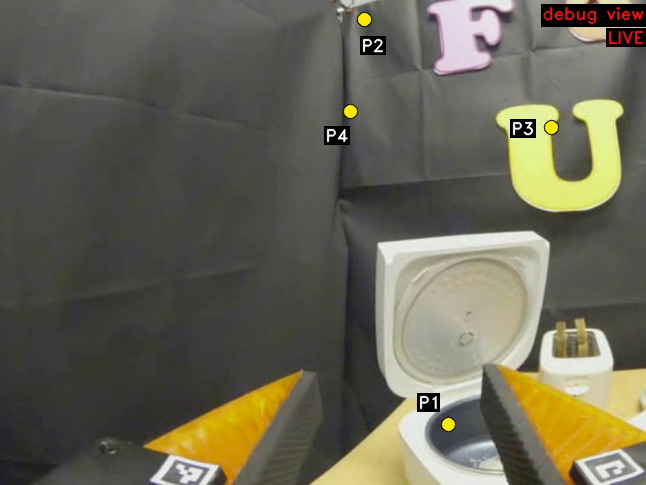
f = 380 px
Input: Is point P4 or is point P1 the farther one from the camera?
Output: point P4
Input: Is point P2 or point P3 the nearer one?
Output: point P3
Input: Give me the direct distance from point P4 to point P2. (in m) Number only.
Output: 0.48
